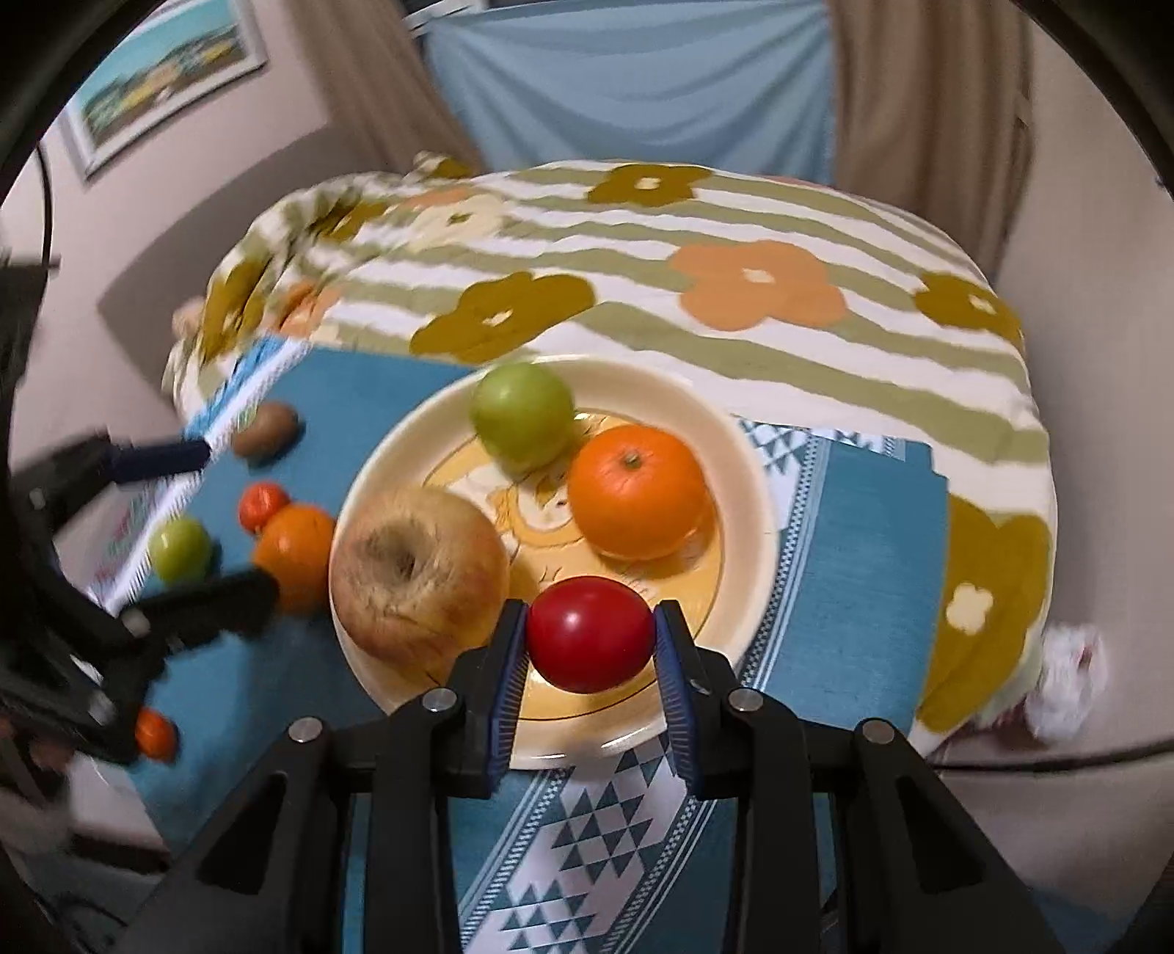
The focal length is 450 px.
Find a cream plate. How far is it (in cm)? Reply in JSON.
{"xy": [742, 470], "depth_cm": 18.3}
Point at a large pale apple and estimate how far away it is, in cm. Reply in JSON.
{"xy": [420, 569], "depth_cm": 14.3}
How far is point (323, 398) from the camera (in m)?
0.321
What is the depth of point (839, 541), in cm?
18.4
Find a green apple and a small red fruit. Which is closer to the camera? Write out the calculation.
Green apple: pixel (523, 415), depth ≈ 19.7 cm
Small red fruit: pixel (589, 633), depth ≈ 10.7 cm
Compare the depths: 10.7 < 19.7
Closer to the camera: small red fruit
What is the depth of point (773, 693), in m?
0.158
